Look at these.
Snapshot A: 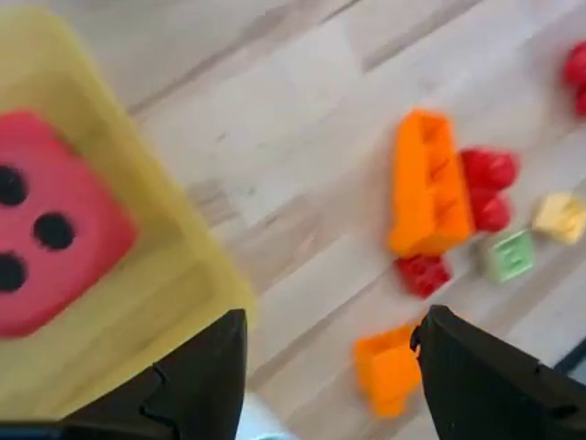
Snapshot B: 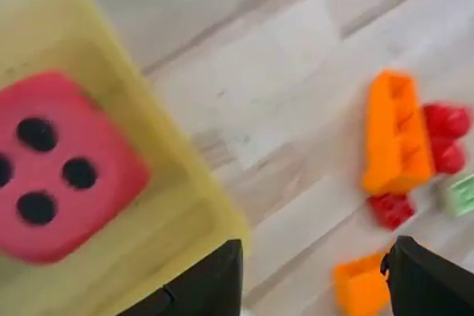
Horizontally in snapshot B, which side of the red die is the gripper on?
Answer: right
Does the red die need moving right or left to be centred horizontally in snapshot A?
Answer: right
